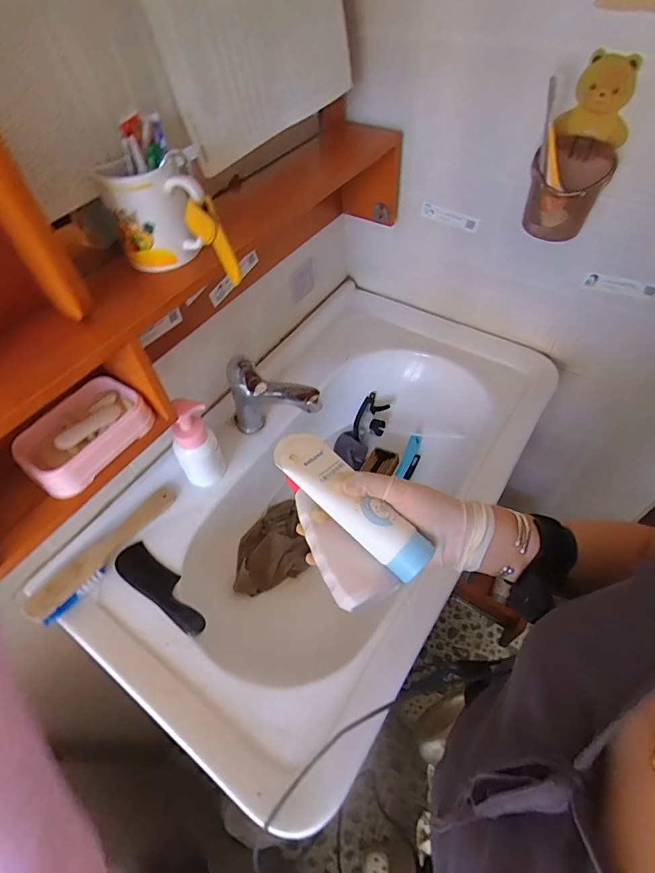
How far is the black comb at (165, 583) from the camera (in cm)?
61.0
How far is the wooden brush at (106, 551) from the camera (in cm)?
63.2
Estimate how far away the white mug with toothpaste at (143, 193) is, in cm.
45.0
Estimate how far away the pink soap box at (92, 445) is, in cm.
50.2
